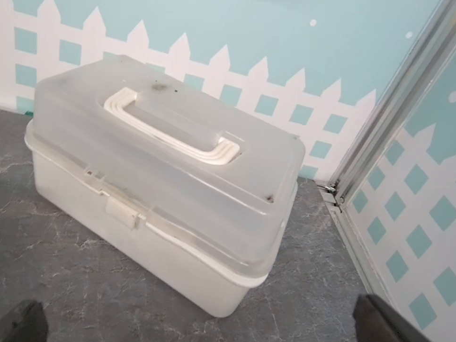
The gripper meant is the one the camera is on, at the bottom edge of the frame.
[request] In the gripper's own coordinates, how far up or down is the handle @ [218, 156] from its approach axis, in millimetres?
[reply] The up/down move of the end effector in its own frame that lines it up with the handle @ [218, 156] is 49 millimetres down.
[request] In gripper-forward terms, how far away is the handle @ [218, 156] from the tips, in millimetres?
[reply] About 187 millimetres.
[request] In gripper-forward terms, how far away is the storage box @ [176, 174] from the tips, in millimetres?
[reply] About 164 millimetres.
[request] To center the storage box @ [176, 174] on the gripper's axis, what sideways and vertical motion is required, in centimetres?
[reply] You'd move 1.9 centimetres to the left and 5.2 centimetres down.
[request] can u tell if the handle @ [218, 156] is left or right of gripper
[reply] Confirmed: right.
